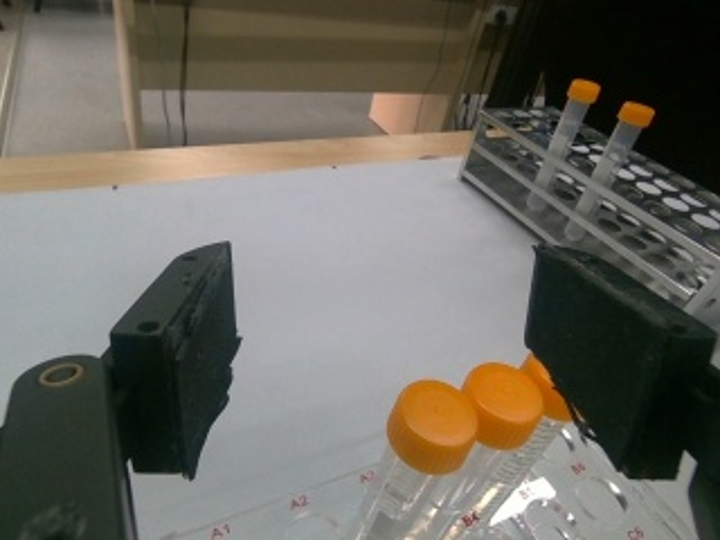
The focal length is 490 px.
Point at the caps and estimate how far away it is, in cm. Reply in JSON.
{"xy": [433, 426], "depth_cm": 11.5}
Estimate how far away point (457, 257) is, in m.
0.392
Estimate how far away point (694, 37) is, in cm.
108.8
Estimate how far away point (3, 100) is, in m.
2.066
